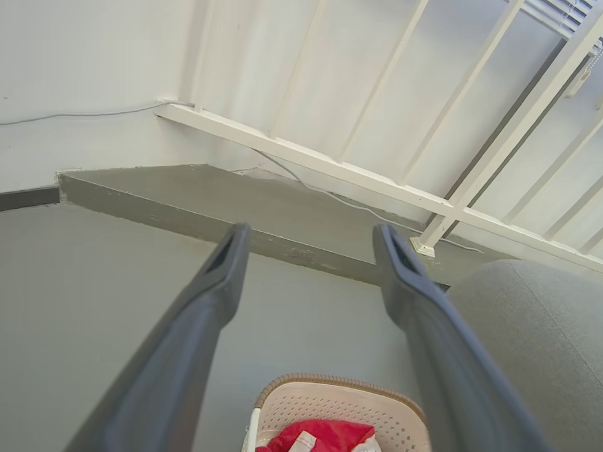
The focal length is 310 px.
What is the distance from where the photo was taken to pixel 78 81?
504 millimetres

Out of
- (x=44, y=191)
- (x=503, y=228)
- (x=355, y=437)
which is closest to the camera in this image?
(x=355, y=437)

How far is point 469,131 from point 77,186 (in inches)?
39.98

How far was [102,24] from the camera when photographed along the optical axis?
474mm

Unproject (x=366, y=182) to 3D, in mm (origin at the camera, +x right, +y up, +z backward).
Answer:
(164, 110, -771)

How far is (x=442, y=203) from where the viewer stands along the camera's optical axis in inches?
32.36

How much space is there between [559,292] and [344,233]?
469mm

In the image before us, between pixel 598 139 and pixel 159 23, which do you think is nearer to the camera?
pixel 159 23

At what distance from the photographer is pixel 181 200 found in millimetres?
681

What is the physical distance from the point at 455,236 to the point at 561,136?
1.401 ft

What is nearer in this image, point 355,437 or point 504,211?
point 355,437

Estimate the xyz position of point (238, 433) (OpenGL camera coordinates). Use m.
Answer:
(-0.091, -0.302, -0.445)

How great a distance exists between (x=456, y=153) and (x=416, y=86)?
0.812ft

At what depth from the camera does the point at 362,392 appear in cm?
44.1

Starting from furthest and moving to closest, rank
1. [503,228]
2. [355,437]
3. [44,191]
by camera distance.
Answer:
[503,228] → [44,191] → [355,437]

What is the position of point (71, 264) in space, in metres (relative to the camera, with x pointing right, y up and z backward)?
(-0.412, -0.070, -0.540)

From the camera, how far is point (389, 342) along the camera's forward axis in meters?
0.692

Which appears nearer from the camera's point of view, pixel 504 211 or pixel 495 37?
pixel 495 37

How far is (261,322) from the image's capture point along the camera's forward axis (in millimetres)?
607

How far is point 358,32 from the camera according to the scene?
2.496 ft

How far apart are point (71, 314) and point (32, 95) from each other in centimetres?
36.1

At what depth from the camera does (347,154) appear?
737mm

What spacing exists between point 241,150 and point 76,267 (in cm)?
50.8
